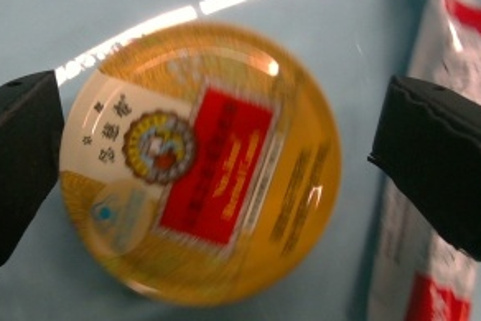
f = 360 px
1. To set a sponge in the opposite half of the image from the tube, should the robot put it in the left or right half?
Left.
2. Relative to the tube, is steering to the right a move toward or away from it?
Toward.
